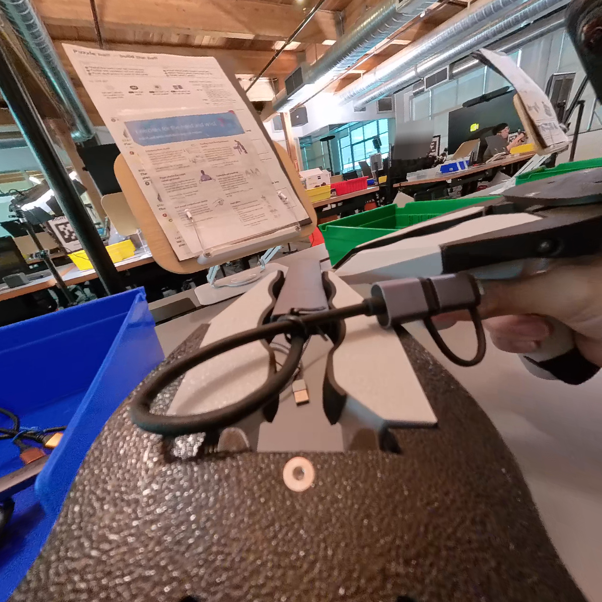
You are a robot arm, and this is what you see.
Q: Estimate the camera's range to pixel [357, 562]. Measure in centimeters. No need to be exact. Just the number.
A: 4
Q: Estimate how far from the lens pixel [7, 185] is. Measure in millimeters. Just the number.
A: 4973
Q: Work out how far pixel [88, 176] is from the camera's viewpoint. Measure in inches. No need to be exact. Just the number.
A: 192
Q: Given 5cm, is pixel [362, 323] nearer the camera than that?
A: no
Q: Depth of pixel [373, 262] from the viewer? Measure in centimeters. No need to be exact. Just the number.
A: 14
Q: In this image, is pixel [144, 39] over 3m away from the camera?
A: yes
